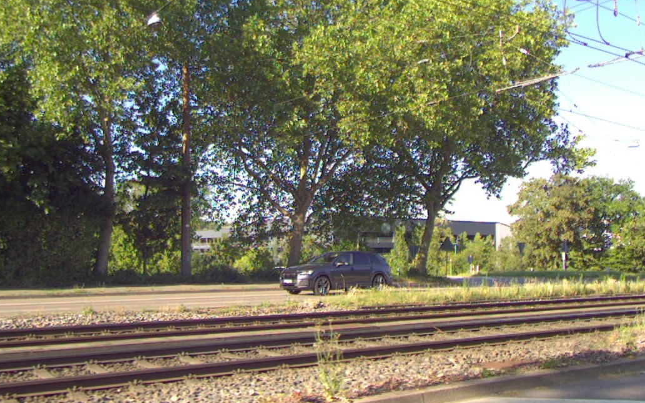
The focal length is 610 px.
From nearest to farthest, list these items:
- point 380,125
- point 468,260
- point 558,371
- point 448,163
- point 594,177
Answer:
point 558,371, point 380,125, point 448,163, point 468,260, point 594,177

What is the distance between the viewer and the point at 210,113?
36.8m

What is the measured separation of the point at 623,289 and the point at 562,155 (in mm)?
17232

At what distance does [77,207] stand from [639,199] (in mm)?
71865

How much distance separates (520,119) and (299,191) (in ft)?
47.0

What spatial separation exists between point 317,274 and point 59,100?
11327mm

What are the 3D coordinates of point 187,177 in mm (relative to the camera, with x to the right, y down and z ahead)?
(-7218, -1247, 32385)

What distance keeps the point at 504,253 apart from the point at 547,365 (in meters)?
75.6

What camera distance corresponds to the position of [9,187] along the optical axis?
2424cm

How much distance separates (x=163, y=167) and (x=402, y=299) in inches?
634

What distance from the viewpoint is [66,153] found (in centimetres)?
2590

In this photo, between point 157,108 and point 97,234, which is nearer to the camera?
point 97,234

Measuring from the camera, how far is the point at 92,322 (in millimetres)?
10662

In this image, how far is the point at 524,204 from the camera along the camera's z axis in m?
77.5

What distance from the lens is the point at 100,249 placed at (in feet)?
90.4

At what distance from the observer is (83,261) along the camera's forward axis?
26.7 m

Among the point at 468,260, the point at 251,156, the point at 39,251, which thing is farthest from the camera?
the point at 468,260

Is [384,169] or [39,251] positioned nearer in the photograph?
[39,251]

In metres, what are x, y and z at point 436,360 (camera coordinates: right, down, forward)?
(1.39, 1.92, 7.84)

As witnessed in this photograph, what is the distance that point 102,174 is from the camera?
91.8 ft

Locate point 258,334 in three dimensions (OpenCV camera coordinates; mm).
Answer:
(-1046, 2089, 9930)

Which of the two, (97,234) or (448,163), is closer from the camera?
(97,234)

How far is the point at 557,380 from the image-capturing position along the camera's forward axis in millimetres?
7030
